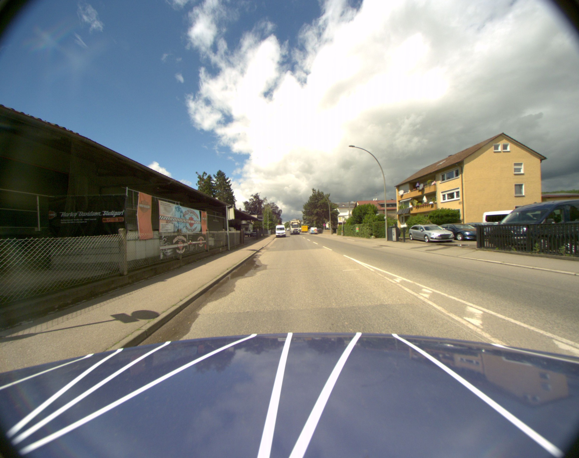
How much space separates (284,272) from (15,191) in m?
10.4

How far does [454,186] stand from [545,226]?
2015cm

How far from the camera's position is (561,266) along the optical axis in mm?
7327

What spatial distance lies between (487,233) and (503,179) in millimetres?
22696

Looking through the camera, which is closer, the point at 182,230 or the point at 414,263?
the point at 414,263

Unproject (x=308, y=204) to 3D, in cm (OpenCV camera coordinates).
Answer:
(509, -748, 5723)

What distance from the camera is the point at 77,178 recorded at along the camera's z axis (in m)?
9.44

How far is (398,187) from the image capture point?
3904cm

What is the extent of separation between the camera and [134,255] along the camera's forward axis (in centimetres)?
736

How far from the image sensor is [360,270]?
7.87 metres

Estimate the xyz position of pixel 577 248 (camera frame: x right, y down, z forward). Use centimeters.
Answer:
(1057, 65, 750)

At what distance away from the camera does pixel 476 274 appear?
6.85 metres

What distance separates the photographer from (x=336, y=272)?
7.65 m

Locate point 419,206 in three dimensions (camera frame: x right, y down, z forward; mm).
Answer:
(20830, -4022, 32966)

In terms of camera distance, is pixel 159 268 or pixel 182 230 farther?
pixel 182 230

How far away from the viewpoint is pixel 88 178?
9991 millimetres

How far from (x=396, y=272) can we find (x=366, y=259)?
291 centimetres

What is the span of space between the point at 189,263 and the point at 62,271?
387 centimetres

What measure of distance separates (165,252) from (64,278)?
9.27 feet

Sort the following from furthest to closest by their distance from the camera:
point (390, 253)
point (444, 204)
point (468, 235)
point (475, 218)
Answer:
1. point (444, 204)
2. point (475, 218)
3. point (468, 235)
4. point (390, 253)

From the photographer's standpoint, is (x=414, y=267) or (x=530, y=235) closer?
(x=414, y=267)

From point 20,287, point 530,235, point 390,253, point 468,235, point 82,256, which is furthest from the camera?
point 468,235

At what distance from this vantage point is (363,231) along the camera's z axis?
27.2 metres
